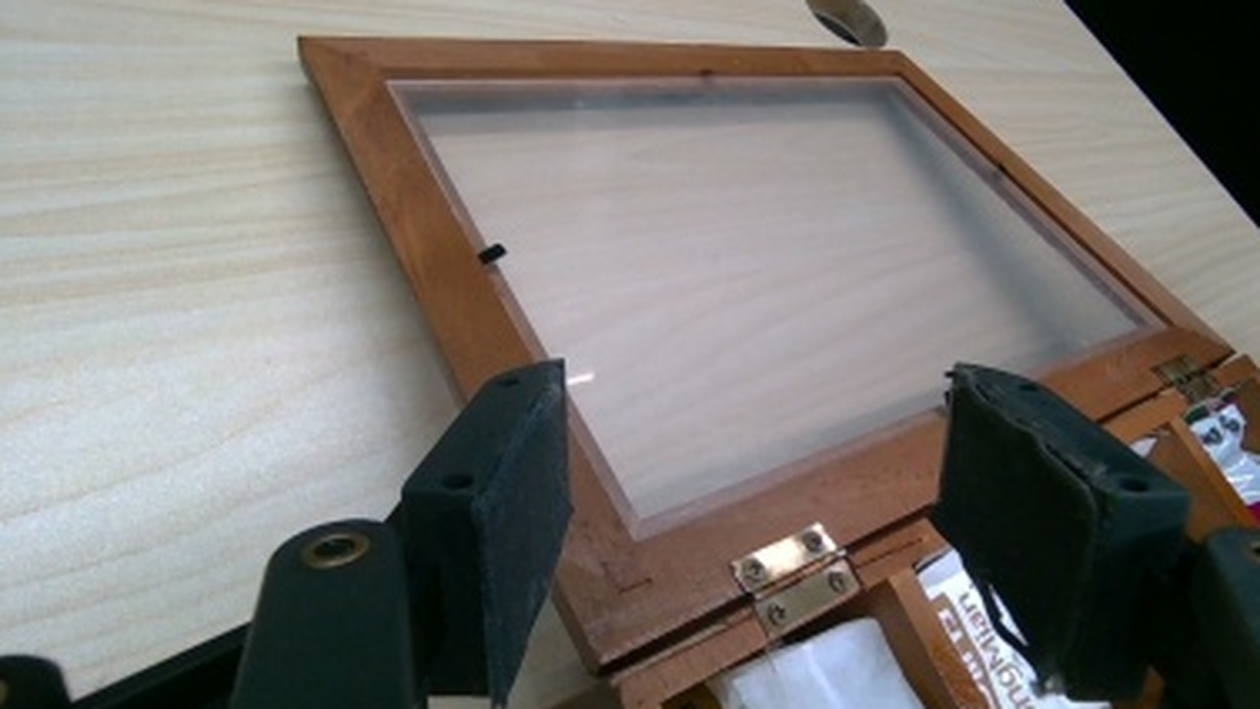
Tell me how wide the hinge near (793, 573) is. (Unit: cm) 1.5
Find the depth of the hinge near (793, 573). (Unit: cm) 14.1
